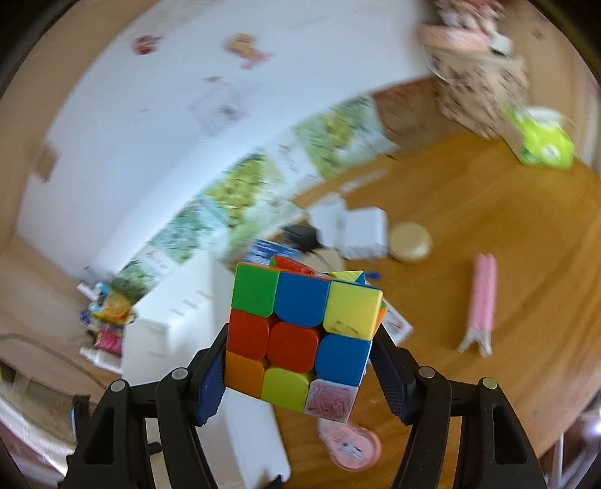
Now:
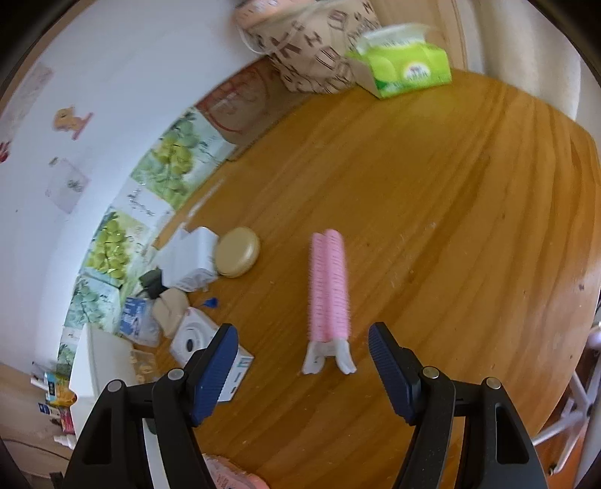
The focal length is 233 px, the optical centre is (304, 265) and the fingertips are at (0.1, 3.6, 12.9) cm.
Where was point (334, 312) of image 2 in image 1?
[487, 312]
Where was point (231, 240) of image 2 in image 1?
[408, 231]
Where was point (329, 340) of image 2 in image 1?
[482, 330]
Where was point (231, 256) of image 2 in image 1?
[408, 244]
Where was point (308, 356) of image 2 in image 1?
[467, 336]
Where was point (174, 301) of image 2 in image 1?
[335, 261]
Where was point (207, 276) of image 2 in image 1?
[378, 252]
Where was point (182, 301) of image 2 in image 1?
[342, 264]
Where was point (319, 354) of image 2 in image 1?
[474, 338]
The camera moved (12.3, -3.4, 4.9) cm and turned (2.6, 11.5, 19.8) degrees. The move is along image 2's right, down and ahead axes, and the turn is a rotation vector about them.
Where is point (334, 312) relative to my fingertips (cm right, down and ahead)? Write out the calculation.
Same point in image 1: (487, 312)
Lens distortion: too large to triangulate
Estimated depth ~ 14.7 cm
Right of the camera = (x - centre x) * depth / focal length = (334 - 304) * 14.7 / 233 = 1.9 cm
Down from the camera = (y - centre y) * depth / focal length = (312 - 265) * 14.7 / 233 = 3.0 cm
Offset = (right, down, depth) - fingertips = (1.9, 3.0, 14.7) - (0.1, 3.6, 12.9) = (1.8, -0.6, 1.8) cm
If I closed now, would that point be between the fingertips? no
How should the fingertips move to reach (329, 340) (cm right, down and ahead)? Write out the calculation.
Same point in image 1: (482, 330)
Lens distortion: too large to triangulate
Estimated depth ~ 14.1 cm
Right of the camera ~ 1.6 cm
Down from the camera ~ 4.7 cm
Offset = (right, down, depth) - fingertips = (1.6, 4.7, 14.1) - (0.1, 3.6, 12.9) = (1.5, 1.1, 1.2) cm
If I closed now, would that point be between the fingertips? maybe
